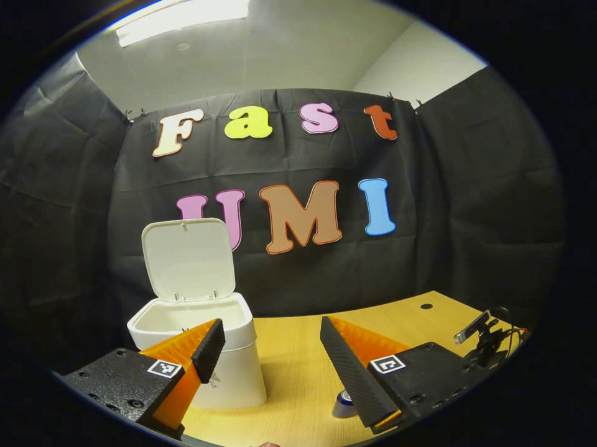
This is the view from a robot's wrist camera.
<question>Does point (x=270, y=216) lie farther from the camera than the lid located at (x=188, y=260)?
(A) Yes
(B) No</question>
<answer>A</answer>
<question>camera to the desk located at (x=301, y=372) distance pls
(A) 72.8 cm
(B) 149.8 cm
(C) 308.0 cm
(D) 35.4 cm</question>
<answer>D</answer>
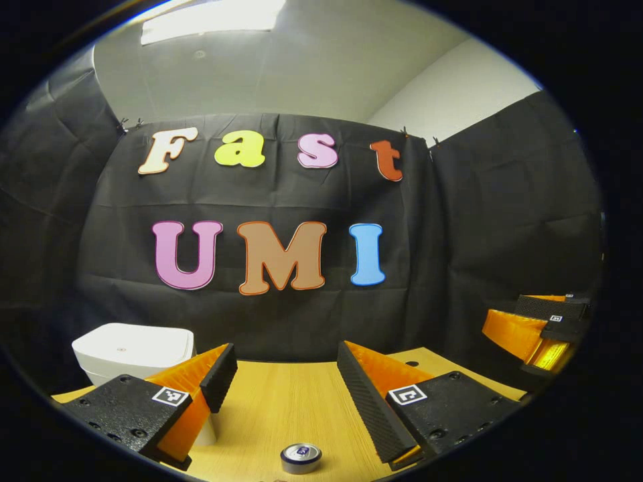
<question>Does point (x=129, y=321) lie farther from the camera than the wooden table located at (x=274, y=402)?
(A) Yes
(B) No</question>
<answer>A</answer>
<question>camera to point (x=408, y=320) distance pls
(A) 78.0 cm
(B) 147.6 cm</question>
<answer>A</answer>
